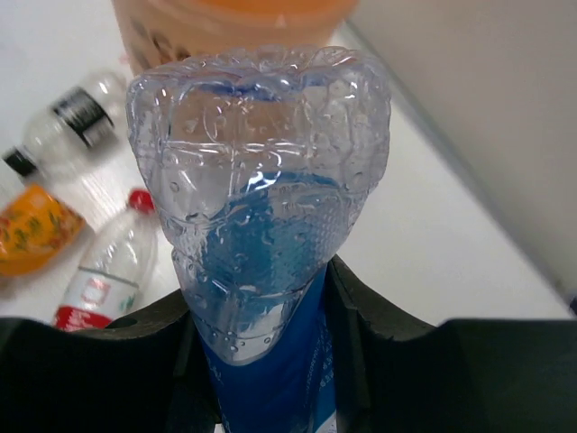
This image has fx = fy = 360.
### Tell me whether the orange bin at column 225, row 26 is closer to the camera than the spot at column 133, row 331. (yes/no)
No

